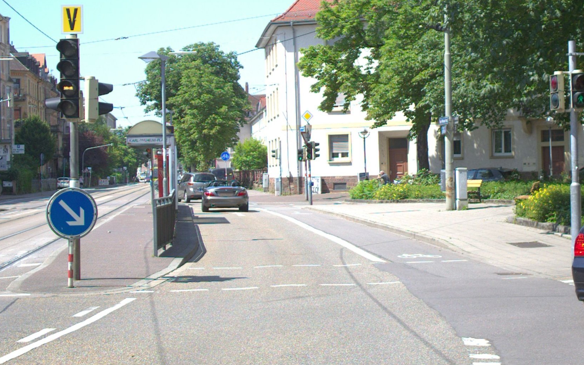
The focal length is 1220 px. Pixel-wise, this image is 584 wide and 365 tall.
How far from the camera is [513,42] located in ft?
79.2

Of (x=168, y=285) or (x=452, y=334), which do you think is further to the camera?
(x=168, y=285)

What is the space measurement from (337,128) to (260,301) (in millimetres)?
57489

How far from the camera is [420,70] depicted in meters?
51.6

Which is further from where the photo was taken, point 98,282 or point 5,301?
point 98,282

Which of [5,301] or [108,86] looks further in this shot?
[108,86]

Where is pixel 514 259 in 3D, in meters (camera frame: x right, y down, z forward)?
(3.99, 1.36, 21.73)

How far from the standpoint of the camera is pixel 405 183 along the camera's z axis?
59536 mm

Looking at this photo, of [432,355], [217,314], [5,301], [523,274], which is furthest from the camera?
[523,274]

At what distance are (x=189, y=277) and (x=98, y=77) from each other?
10.7ft

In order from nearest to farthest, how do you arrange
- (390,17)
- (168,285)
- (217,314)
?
(217,314) → (168,285) → (390,17)

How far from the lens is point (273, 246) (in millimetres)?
25455

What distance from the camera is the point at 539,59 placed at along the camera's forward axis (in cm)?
2658

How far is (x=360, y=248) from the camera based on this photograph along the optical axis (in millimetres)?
24698

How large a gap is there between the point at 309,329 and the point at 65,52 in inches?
245

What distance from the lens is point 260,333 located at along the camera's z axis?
38.1 feet

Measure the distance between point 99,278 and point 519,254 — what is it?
861 centimetres

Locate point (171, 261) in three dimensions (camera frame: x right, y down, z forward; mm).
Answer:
(-1990, 1305, 20171)

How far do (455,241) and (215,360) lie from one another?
52.1 ft

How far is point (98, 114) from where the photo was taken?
16.7m

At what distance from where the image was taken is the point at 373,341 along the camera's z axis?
1100 centimetres

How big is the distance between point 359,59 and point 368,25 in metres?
2.01

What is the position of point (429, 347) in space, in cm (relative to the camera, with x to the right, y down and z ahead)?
(121, 144, 1071)
